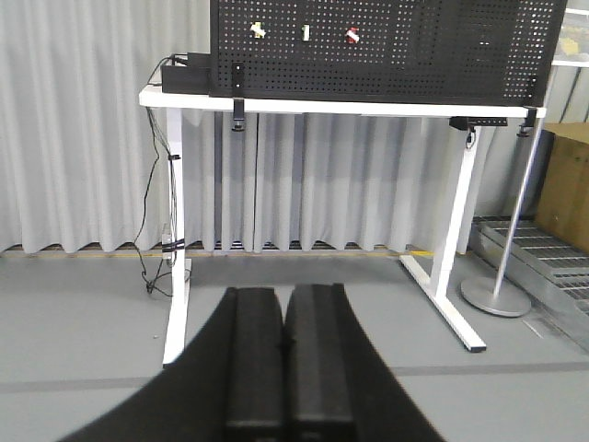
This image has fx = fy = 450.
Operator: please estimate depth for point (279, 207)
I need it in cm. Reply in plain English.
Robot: Roughly 210 centimetres.
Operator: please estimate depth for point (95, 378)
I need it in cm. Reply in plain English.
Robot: Roughly 136 centimetres.
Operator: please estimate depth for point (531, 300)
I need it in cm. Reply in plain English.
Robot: Roughly 191 centimetres.
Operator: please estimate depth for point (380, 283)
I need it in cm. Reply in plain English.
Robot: Roughly 200 centimetres.
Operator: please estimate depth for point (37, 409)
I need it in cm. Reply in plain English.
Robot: Roughly 124 centimetres.
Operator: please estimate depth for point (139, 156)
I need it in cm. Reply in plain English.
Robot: Roughly 193 centimetres.
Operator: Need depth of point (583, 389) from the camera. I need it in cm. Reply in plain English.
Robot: Roughly 144 centimetres.
